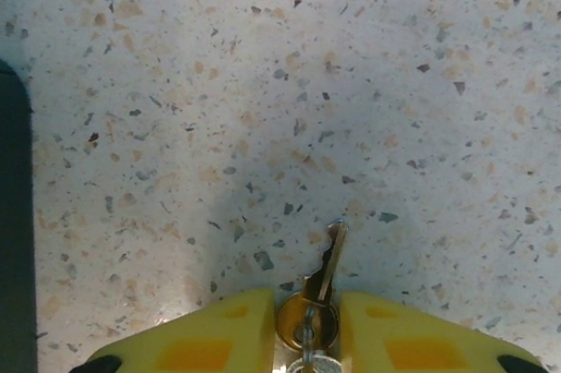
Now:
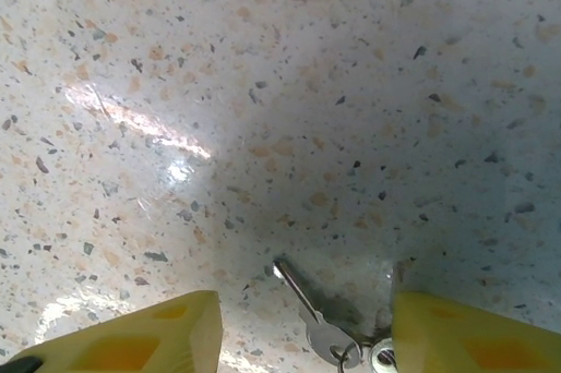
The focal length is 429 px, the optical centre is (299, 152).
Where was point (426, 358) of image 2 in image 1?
on the gripper
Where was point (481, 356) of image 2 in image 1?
on the gripper
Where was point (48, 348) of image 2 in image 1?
on the gripper
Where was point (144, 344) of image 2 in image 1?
on the gripper
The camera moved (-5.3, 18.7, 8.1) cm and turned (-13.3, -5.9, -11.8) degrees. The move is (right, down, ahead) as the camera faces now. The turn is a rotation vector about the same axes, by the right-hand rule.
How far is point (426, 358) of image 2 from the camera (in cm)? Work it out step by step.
Same point in image 1: it moves with the camera, so can't triangulate
Estimated depth ≈ 7.0 cm
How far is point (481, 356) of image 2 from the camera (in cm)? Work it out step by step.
Same point in image 1: it moves with the camera, so can't triangulate
Estimated depth ≈ 7.2 cm
